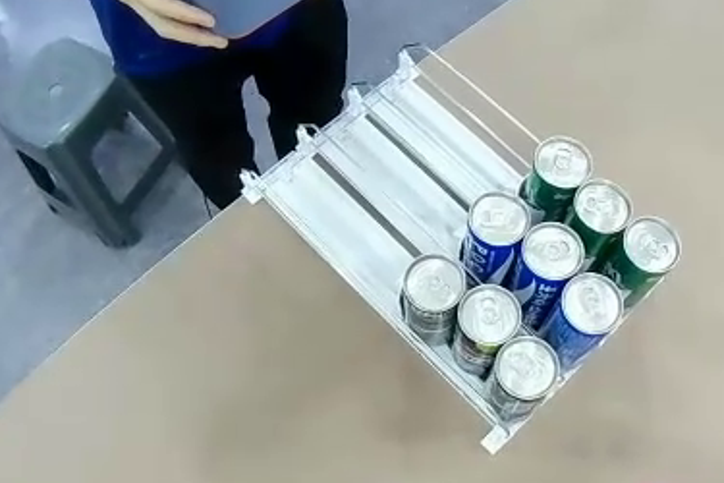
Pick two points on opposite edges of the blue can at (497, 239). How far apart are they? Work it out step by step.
True size: about 4.3 cm
Edge pixels: (467, 234), (519, 243)
Size in the image = sqrt((519 - 467)^2 + (243 - 234)^2) = 53 px
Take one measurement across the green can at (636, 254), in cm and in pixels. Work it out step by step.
True size: about 4.7 cm
Edge pixels: (621, 238), (660, 278)
Size in the image = sqrt((660 - 621)^2 + (278 - 238)^2) = 56 px
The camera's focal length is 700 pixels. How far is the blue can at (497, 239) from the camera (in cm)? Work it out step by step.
Depth = focal length * true size / size in the image = 700 * 4.3 / 53 = 56.8 cm
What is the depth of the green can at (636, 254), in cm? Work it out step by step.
Depth = focal length * true size / size in the image = 700 * 4.7 / 56 = 58.8 cm
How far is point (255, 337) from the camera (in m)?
0.681
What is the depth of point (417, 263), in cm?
57.7
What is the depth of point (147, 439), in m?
0.645
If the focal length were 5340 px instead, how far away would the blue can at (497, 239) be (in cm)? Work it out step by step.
Depth = focal length * true size / size in the image = 5340 * 4.3 / 53 = 433.2 cm
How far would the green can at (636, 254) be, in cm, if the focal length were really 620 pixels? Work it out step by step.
Depth = focal length * true size / size in the image = 620 * 4.7 / 56 = 52.0 cm
